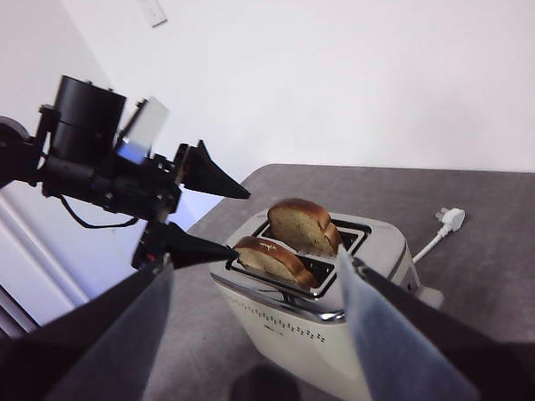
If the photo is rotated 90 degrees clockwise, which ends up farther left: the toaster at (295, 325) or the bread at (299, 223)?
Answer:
The toaster.
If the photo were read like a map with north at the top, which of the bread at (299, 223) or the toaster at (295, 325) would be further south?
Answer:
The toaster.
